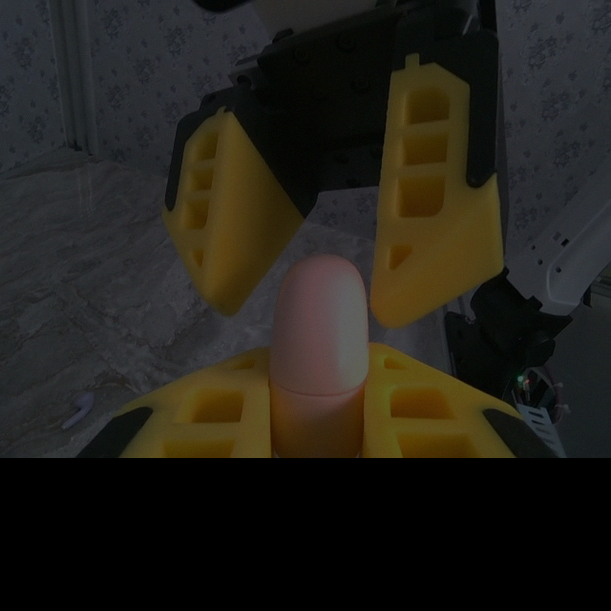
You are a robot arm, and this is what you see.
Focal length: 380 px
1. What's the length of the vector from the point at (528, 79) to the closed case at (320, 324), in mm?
669
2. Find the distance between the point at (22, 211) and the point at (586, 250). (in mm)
697
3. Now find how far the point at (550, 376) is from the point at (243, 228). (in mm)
548
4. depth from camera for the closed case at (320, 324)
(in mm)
67
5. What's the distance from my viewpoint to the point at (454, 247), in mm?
83
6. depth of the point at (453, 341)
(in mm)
509
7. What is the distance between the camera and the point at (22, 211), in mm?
532
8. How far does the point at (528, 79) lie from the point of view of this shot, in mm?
584
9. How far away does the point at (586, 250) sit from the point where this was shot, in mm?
345
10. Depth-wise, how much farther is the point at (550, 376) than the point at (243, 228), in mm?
376
